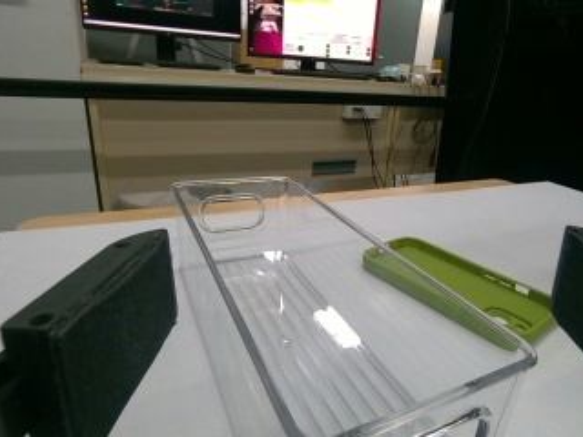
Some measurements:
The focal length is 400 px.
### From the camera, how far is the tray at 299,308?
A: 0.62 meters
B: 0.14 meters
C: 0.29 meters
D: 1.33 meters
C

### I need to know which of the surface at 374,255 and the surface at 469,60 is farther from the camera.
A: the surface at 469,60
B: the surface at 374,255
A

### For this photo, is the surface at 161,66 or the surface at 388,164 closer to the camera?
A: the surface at 388,164
B: the surface at 161,66
B

### Okay, the surface at 239,95 versus the surface at 485,70: which one's closer to the camera?
A: the surface at 239,95
B: the surface at 485,70
A

### How far off is the surface at 230,31 from the tray at 299,308?
A: 2.69 meters
B: 1.69 meters
C: 1.07 meters
D: 4.27 meters
B

